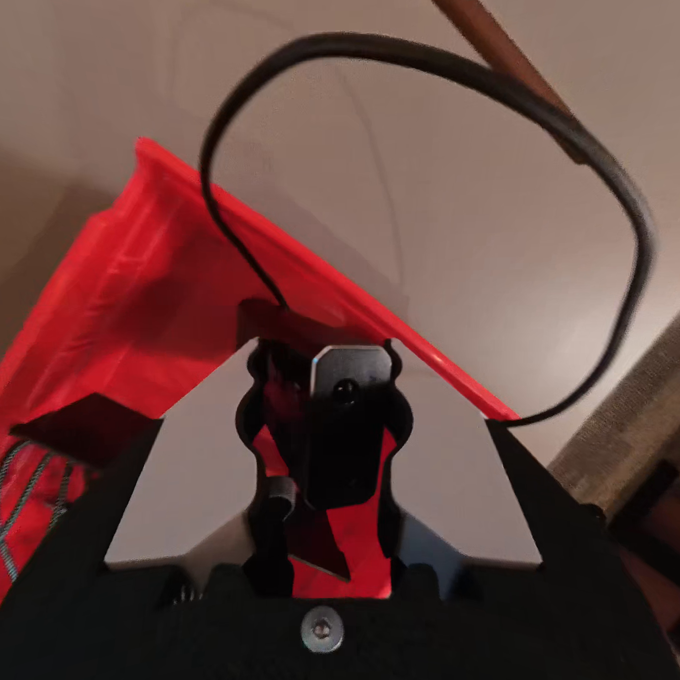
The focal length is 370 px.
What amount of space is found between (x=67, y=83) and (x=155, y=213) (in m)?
0.120

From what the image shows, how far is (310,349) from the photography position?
0.345 feet

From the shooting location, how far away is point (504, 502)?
7.1 cm

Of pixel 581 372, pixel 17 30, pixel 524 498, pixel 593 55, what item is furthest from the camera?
pixel 581 372

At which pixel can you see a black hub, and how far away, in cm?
(340, 439), 10.7 cm

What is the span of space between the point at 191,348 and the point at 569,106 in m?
0.309

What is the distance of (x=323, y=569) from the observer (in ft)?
0.673

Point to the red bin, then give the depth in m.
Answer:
[86, 339], 0.183 m

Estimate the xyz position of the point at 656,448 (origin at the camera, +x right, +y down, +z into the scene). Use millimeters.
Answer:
(1086, 383, 1282)

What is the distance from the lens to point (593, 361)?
31.6cm

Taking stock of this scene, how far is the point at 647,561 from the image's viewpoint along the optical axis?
1.156m

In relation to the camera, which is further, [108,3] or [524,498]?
[108,3]

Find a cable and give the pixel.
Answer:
(409,50)

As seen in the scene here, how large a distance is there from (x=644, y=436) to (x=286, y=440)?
1.577 meters

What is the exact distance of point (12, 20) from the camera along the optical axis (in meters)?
0.209

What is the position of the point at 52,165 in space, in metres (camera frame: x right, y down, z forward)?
(-0.171, -0.102, 0.222)

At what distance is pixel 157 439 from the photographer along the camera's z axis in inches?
3.30

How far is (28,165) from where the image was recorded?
0.220 meters

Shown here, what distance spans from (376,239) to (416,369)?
17.1 centimetres

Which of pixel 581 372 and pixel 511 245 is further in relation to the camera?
pixel 581 372
